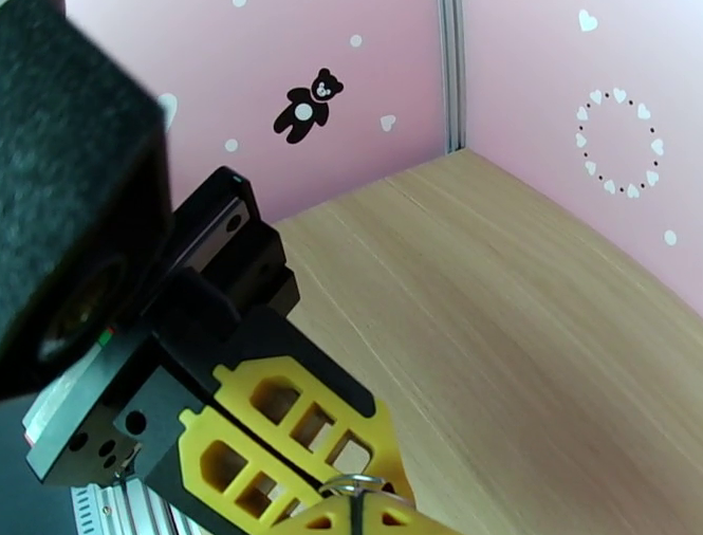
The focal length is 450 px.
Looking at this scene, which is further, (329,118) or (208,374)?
(329,118)

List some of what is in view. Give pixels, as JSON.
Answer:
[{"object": "keyring", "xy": [358, 483]}]

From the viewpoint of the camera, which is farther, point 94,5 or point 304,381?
point 94,5

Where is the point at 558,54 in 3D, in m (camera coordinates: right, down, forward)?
(0.330, -0.348, 0.593)

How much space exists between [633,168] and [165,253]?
0.658 m

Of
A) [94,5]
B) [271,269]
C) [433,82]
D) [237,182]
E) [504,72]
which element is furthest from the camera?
[433,82]

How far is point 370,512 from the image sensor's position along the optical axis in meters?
0.078

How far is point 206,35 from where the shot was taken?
591 mm

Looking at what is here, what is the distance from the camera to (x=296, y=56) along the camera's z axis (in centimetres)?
68.2

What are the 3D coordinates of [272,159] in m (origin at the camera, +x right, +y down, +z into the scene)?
(-0.139, -0.191, 0.763)

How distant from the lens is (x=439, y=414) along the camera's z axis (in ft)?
1.498

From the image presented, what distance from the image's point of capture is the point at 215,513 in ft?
0.295

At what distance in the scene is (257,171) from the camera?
30.03 inches

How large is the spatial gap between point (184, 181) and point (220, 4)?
0.996ft

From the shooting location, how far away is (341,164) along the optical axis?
838mm

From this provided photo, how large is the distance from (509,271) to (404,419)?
27.2cm

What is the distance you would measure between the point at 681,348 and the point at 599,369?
0.142m

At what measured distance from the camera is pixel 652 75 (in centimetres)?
45.0
